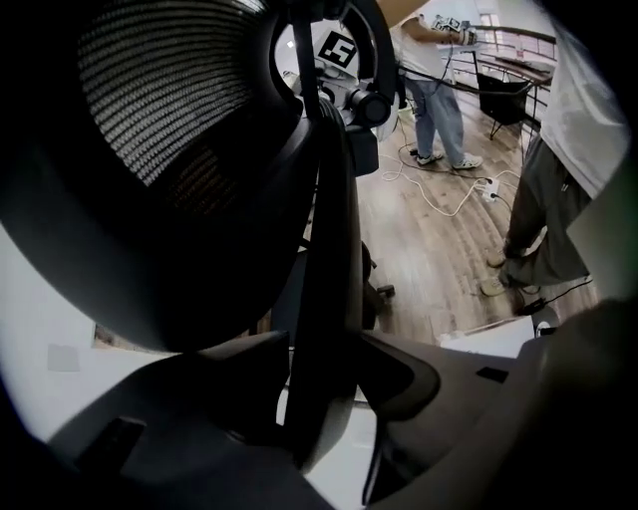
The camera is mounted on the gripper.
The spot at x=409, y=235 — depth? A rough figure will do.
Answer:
It's 40 inches away.
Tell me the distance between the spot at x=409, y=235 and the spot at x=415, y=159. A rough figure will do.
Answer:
That's roughly 35 inches.
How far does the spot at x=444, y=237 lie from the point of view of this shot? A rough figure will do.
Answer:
34 inches or so.
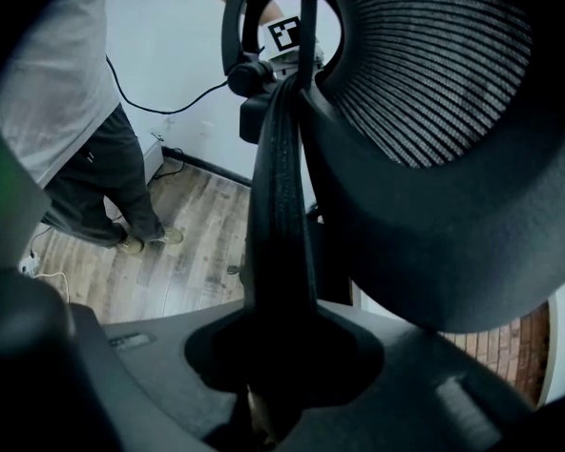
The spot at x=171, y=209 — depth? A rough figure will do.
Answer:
It's 35 inches away.
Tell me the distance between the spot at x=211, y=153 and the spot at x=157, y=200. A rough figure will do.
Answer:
That's roughly 21 inches.
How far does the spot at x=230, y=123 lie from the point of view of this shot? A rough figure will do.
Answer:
31 inches or so.
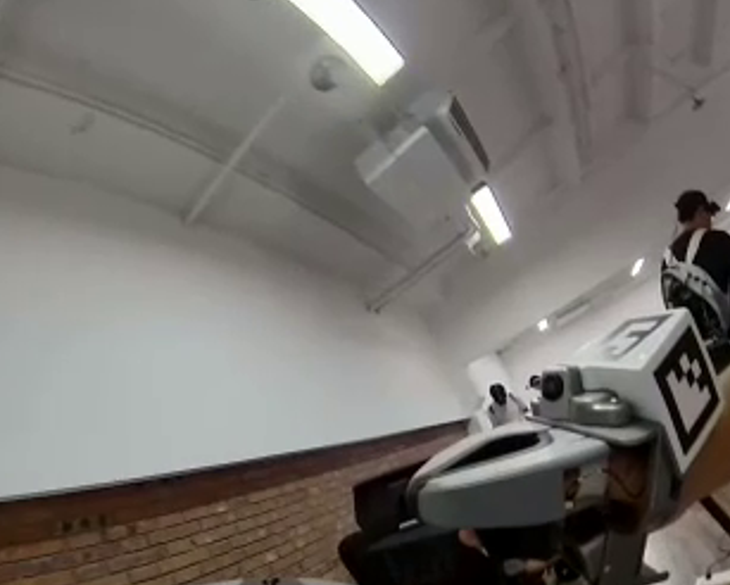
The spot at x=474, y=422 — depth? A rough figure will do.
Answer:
It's 195 inches away.
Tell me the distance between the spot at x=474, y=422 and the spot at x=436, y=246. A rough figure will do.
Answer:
That's roughly 98 inches.
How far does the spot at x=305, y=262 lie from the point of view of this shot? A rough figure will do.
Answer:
140 inches or so.
